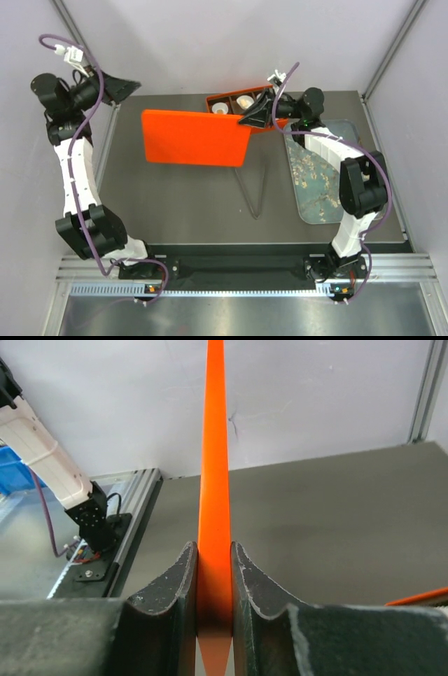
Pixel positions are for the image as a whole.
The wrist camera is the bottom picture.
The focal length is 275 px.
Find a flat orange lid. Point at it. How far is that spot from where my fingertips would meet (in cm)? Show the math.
Where the fingertips would meet: pixel (216, 547), depth ≈ 14.9 cm
Flat orange lid: pixel (214, 466), depth ≈ 16.0 cm
Forward = object depth − fingertip depth = 16.0 − 14.9 = 1.1 cm
Right of the fingertips ≈ -0.2 cm
Down from the fingertips ≈ -4.6 cm
Distance = √(forward² + right² + down²) = √(1.1² + (-0.2)² + (-4.6)²) = 4.7 cm
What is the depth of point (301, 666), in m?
0.030
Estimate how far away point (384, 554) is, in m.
0.465
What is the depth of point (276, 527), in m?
0.565
